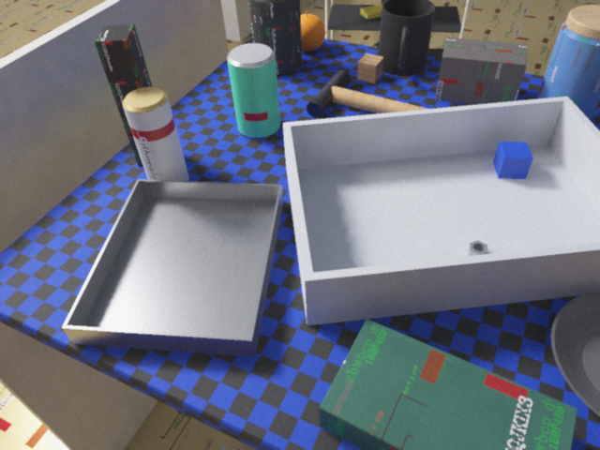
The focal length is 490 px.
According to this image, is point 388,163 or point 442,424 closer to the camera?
point 442,424

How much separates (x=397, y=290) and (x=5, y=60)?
1.937 ft

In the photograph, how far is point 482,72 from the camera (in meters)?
0.740

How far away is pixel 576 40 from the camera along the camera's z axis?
2.157ft

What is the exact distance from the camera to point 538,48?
250.9 centimetres

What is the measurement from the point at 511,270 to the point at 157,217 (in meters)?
0.418

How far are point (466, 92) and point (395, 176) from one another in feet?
0.731

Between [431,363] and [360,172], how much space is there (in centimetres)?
31.2

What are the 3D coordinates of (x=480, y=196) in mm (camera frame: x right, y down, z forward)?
(231, -37, 628)

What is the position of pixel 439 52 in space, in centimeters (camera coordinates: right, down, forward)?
(60.4, -74.6, 212.5)

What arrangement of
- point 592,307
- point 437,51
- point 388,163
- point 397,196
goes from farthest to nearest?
1. point 437,51
2. point 388,163
3. point 397,196
4. point 592,307

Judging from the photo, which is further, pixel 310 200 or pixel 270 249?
pixel 310 200

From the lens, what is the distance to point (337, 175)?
26.30 inches

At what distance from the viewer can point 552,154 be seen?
2.236 ft

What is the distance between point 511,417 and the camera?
0.393 m

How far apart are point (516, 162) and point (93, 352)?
54.6 centimetres

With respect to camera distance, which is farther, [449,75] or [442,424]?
[449,75]

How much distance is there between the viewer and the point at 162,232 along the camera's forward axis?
607mm

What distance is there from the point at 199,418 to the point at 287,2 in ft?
2.056

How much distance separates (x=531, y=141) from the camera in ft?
2.257

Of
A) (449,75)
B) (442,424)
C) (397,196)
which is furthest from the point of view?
(449,75)

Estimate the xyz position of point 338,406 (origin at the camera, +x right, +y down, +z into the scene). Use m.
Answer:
(0.032, 0.150, 0.405)

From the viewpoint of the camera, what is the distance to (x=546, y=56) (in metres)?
2.445
